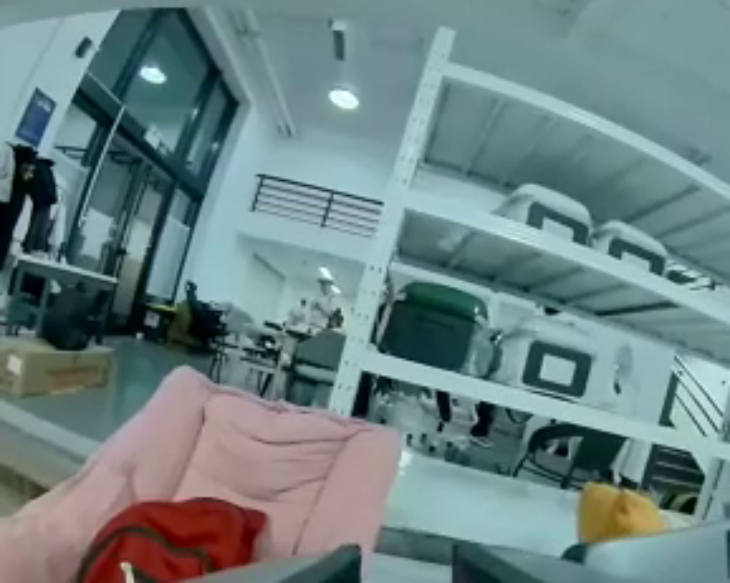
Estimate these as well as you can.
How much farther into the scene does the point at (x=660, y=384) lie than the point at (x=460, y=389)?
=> ~2.19 m
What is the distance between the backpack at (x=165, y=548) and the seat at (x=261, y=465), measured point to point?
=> ~0.31 m
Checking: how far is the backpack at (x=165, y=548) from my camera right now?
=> ~0.49 m
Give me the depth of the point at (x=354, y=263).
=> ~6.28 m
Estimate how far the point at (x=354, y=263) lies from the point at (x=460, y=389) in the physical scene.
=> ~5.47 m
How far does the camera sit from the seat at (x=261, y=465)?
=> ~0.79 m
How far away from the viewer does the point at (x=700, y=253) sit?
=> ~1.35 m
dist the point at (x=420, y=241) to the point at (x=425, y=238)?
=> ~0.03 m
